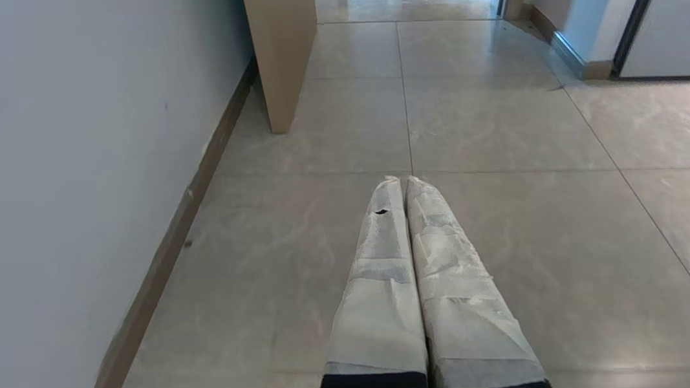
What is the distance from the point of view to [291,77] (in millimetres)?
1494

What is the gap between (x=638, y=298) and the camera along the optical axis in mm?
885

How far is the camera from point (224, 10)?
147.6 cm

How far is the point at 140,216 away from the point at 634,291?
1.10 metres

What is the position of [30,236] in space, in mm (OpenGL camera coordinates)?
(-460, -63, -635)

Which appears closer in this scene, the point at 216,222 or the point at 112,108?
the point at 112,108

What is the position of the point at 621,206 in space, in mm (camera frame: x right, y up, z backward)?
(754, -34, -1101)

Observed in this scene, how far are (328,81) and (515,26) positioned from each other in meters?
1.04

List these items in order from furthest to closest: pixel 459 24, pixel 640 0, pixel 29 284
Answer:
pixel 459 24
pixel 640 0
pixel 29 284

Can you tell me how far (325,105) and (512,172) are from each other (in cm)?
71.9

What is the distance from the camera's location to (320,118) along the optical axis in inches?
59.70

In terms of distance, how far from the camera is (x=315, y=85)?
171.4cm

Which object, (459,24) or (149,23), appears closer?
(149,23)

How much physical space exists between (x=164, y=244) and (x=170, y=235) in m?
0.04

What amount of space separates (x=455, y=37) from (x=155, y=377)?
185.0cm

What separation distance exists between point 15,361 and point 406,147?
42.42 inches

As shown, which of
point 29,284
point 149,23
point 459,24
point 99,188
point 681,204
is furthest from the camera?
point 459,24

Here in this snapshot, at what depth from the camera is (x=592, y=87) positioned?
5.209 feet

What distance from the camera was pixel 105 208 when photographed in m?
0.81

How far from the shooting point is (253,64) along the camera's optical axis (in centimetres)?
177.9

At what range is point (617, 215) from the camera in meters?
1.08

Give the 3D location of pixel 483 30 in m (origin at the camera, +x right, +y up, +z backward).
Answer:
(0.680, 0.801, -2.056)

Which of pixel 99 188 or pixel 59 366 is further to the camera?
pixel 99 188
